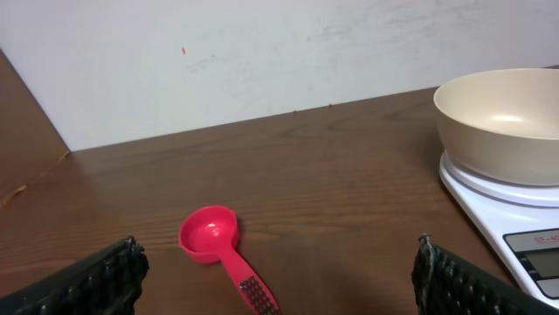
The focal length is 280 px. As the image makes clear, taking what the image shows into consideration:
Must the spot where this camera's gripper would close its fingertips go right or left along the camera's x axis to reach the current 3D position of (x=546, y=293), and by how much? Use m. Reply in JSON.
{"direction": "right", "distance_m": 0.191}

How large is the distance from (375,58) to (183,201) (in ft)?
1.445

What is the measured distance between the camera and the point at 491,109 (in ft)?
1.143

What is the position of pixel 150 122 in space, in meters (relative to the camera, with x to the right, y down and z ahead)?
(-0.293, -0.078, 0.632)

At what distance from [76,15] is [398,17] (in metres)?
0.597

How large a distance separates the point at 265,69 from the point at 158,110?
0.824 feet

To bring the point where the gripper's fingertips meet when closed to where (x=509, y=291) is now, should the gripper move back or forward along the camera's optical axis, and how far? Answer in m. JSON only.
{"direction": "back", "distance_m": 0.032}

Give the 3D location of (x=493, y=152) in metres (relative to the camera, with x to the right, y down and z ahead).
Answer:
(0.186, -0.004, 0.247)

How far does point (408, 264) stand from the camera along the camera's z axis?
0.259 m

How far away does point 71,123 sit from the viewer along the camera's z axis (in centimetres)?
63.4

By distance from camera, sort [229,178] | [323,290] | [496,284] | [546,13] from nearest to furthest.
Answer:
[496,284]
[323,290]
[229,178]
[546,13]

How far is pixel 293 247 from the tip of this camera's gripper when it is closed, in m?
0.217

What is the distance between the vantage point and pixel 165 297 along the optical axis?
28.0 cm

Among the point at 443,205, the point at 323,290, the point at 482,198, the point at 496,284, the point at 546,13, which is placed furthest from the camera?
the point at 546,13

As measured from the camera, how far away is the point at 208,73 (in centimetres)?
57.4

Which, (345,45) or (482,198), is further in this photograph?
(345,45)

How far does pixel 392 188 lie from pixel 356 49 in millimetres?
316

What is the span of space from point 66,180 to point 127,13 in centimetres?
34.0

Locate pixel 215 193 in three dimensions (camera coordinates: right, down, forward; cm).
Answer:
(-9.7, 5.2, 41.4)

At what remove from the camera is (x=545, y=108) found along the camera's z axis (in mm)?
321

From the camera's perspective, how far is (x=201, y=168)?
485 mm

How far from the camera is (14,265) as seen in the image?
36.4cm

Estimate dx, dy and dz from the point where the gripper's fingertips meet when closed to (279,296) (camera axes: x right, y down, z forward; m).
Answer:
(-0.001, 0.093, 0.163)

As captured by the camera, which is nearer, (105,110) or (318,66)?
(318,66)

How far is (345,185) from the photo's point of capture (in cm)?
37.3

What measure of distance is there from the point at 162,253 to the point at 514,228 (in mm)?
358

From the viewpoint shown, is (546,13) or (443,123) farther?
(546,13)
